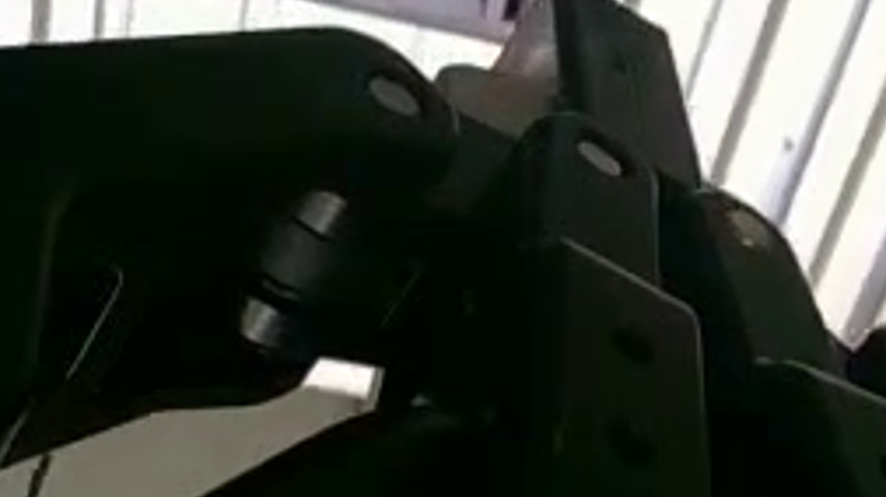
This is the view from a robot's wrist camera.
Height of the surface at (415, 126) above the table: 9.7 in.
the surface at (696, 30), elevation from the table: 0.0 in.
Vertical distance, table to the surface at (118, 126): 10.2 in.
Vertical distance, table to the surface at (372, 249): 9.9 in.
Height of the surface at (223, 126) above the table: 10.1 in.
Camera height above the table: 13.4 in.
